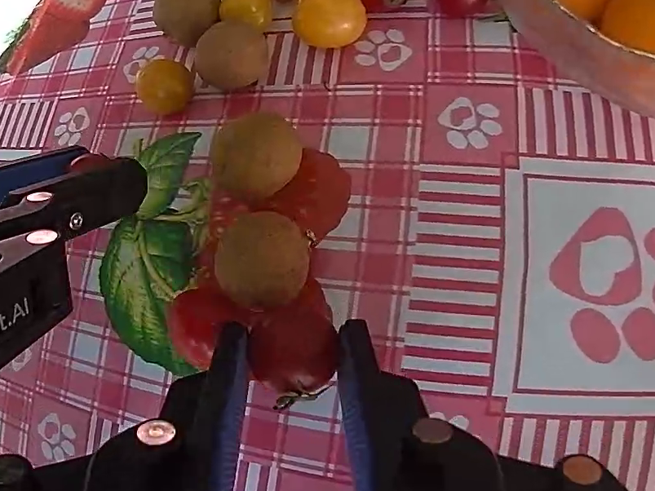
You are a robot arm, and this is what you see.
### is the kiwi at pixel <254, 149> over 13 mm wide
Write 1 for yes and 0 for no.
1

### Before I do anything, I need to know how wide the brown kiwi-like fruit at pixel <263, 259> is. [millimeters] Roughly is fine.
26

